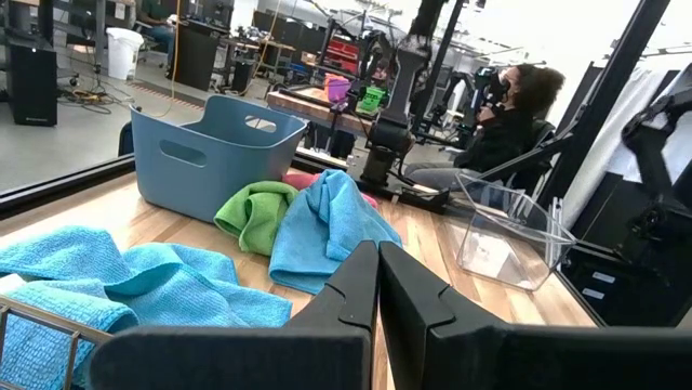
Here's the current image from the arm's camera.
closest between the spot at pixel (221, 311) and the person seen at (508, 108): spot at pixel (221, 311)
real distance the spot at pixel (181, 302) to the person seen at (508, 108) (meters): 2.266
the spot at pixel (408, 294) z distance from camera (meters): 0.073
the spot at pixel (659, 231) range from camera (meters): 0.712
